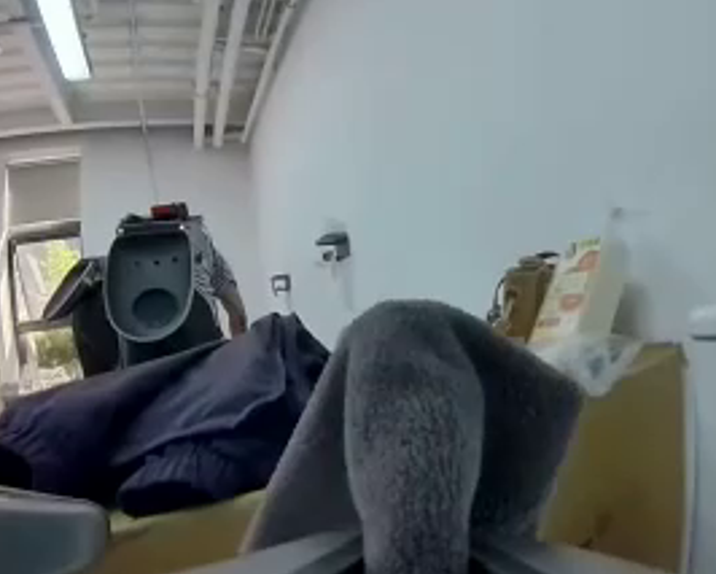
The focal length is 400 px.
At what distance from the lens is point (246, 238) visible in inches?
138.78

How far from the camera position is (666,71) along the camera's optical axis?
473 mm

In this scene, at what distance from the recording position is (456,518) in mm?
84

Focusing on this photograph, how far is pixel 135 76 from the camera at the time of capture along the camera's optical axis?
9.976 ft

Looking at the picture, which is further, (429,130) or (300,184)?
(300,184)

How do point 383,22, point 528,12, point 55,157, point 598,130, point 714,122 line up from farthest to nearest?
1. point 55,157
2. point 383,22
3. point 528,12
4. point 598,130
5. point 714,122

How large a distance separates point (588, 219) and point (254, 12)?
8.805 feet

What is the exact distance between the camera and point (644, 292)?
1.805ft

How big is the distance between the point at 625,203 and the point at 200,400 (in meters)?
0.649

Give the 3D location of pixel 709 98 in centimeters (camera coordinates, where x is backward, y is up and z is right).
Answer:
(-42.2, 27.7, 46.8)

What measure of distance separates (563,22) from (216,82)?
304.6 cm

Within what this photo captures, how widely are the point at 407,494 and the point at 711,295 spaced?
606mm

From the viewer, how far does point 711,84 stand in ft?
1.359

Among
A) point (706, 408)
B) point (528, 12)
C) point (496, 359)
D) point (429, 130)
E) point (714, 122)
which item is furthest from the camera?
point (429, 130)

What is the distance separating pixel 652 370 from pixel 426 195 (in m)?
0.758

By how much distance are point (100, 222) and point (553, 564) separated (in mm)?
3841

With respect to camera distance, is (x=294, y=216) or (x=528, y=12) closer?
(x=528, y=12)

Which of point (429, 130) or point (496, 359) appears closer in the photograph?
point (496, 359)

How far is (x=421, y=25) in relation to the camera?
1021 millimetres

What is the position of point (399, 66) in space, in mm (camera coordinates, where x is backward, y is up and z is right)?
(-1148, 657, 110)

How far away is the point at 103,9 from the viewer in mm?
2361

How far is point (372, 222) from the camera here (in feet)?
4.586

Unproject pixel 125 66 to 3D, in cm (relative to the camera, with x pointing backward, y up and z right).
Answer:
(-289.9, 174.8, -184.4)
